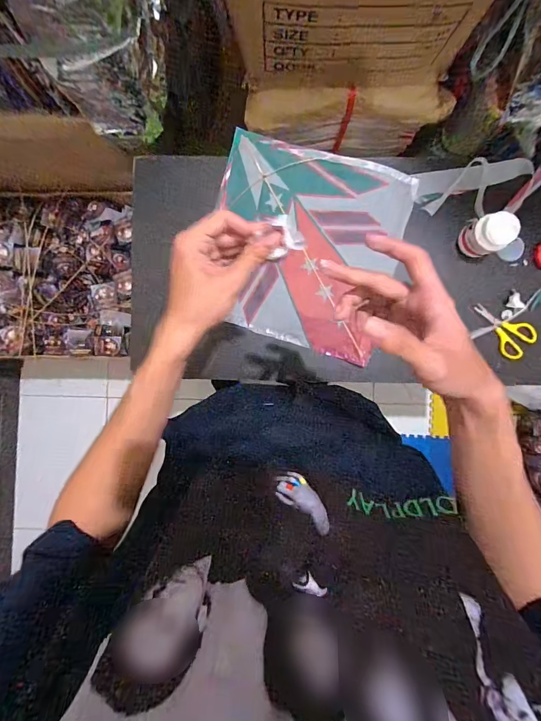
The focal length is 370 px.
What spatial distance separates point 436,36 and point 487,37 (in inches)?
3.54

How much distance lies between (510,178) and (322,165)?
319 millimetres

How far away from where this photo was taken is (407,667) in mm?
204

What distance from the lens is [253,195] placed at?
62.8 centimetres

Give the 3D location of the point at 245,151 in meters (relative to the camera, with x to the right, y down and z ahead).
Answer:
(-0.043, -0.365, 0.612)

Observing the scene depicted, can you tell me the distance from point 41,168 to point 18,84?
1.043 feet

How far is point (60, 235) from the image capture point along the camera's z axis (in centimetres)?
90.3

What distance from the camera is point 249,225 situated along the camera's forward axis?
312 mm

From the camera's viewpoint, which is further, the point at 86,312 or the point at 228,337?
the point at 86,312

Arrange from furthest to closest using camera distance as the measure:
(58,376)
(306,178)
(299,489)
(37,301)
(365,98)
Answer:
(58,376) → (37,301) → (365,98) → (306,178) → (299,489)

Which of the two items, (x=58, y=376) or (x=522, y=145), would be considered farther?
(x=58, y=376)

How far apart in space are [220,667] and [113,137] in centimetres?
79.1

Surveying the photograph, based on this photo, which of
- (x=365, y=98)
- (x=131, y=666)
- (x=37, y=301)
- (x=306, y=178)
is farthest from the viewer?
(x=37, y=301)

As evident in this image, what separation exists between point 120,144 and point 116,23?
0.792 ft

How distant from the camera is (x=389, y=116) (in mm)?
749

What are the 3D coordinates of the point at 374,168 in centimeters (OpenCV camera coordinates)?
(18.1, -33.8, 62.7)

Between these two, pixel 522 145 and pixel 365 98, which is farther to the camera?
pixel 365 98

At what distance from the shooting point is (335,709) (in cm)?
19.3

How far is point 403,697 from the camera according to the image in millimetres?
193

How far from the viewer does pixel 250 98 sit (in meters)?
0.716

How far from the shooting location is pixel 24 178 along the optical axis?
0.837m

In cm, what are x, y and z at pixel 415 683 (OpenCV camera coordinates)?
(7.1, 15.8, 19.7)

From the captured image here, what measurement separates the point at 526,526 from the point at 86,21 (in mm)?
740
